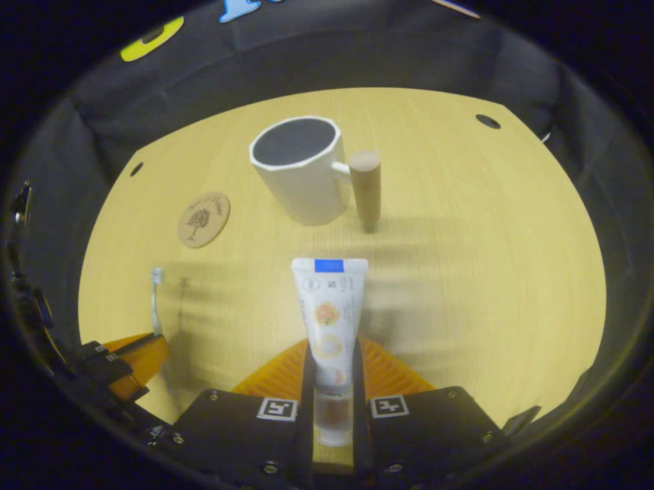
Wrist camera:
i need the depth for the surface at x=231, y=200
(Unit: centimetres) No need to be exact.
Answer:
~27 cm
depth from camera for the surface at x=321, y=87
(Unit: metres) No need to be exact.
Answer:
~0.38 m
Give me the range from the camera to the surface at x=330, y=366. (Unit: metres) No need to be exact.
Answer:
~0.11 m
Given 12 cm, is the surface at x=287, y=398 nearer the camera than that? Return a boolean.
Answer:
true
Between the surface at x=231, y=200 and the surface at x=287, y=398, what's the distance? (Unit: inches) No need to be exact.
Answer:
~11 in
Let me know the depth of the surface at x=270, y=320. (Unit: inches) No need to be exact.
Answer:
~8 in
